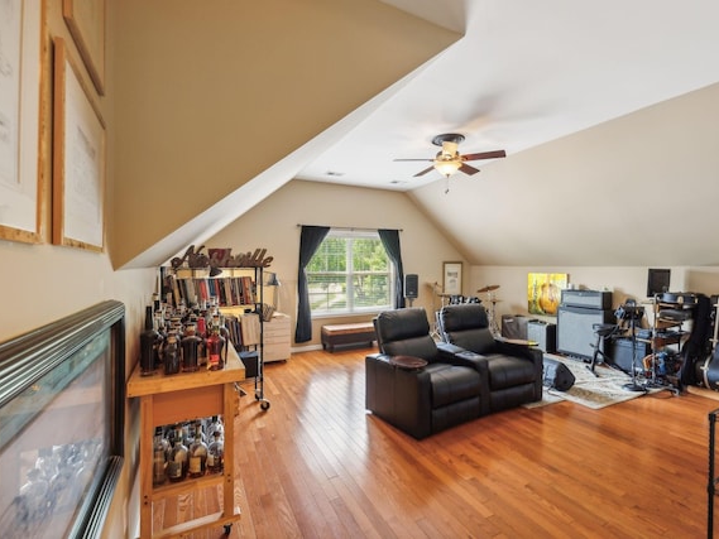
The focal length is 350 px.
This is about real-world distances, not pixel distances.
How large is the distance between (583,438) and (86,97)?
385 centimetres

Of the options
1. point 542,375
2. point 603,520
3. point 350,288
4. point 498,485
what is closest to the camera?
point 603,520

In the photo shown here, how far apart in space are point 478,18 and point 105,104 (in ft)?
6.50

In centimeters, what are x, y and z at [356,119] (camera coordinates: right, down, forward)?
(-1, -95, 222)

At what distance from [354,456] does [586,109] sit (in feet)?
12.0

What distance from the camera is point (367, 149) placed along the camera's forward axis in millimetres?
4434

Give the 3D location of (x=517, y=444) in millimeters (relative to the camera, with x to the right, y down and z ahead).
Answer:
(1320, 1461, 2874)

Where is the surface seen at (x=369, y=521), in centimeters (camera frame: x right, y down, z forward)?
(6, 149, 208)

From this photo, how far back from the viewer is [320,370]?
511cm

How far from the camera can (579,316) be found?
5.34 meters

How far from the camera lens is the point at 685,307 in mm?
4089

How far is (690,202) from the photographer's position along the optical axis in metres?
3.70

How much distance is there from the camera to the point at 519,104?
3.11 meters

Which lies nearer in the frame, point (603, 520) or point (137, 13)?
point (137, 13)

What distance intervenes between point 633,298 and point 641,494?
12.4 feet

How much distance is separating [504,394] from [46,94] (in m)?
3.79

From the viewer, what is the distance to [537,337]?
19.7 feet

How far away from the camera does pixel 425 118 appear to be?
11.3 feet

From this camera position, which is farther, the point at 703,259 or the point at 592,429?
the point at 703,259

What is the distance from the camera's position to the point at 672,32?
81.2 inches

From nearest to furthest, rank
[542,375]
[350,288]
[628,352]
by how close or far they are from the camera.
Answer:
[542,375], [628,352], [350,288]

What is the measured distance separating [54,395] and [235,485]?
2.06 m

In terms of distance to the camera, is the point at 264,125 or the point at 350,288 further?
the point at 350,288
